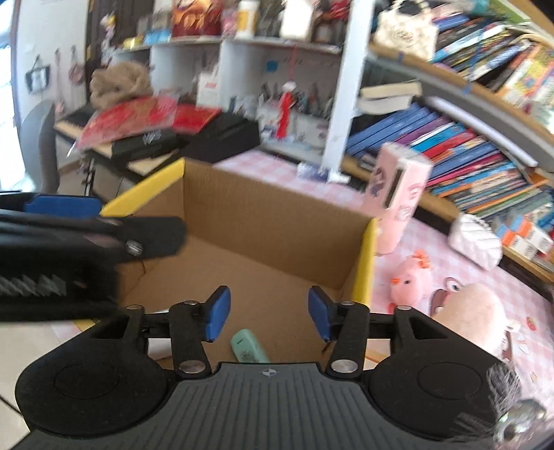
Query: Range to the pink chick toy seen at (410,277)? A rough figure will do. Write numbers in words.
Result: two hundred ninety-four millimetres
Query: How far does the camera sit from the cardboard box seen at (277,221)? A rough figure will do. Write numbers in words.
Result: two hundred ninety-four millimetres
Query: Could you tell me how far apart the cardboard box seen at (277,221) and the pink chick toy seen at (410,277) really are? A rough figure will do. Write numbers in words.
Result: one hundred eighty-seven millimetres
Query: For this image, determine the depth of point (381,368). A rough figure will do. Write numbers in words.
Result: fifty-three millimetres
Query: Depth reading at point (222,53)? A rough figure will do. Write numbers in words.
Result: six hundred thirty-three millimetres
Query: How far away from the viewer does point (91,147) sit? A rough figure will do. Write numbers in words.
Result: five hundred seventy-four millimetres
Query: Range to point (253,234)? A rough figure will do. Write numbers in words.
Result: three hundred sixteen millimetres
